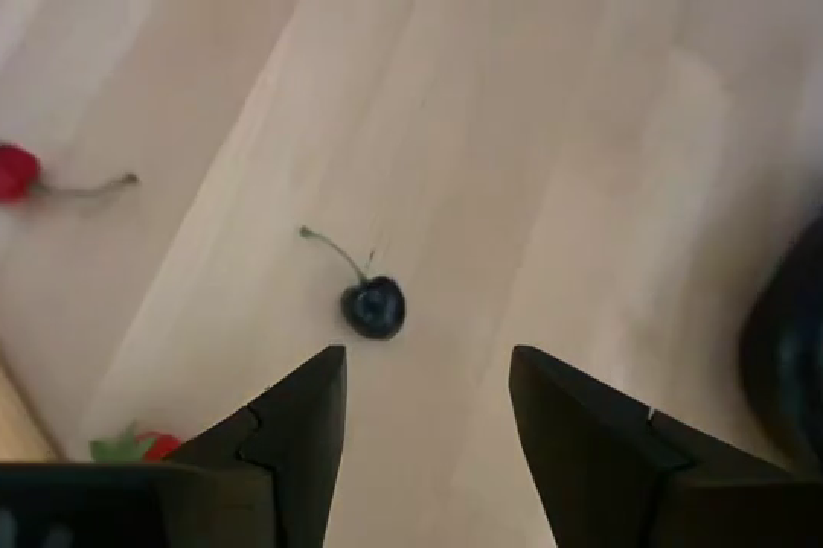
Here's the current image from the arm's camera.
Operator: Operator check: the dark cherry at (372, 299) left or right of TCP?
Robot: left
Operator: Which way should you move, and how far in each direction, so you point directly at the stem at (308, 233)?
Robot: 0.037 meters left, then 0.003 meters up
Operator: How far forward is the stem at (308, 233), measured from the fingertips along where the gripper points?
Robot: 0.101 meters
